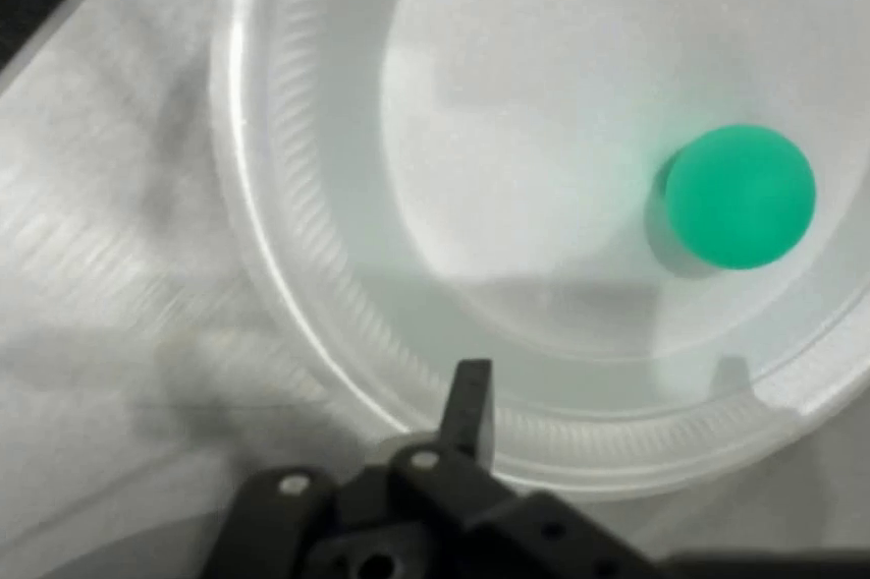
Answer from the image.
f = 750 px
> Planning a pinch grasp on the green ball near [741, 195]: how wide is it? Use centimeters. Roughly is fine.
Approximately 4 cm.
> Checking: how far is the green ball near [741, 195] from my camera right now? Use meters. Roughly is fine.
Approximately 0.19 m.
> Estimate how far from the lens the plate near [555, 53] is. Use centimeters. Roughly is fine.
Approximately 20 cm.
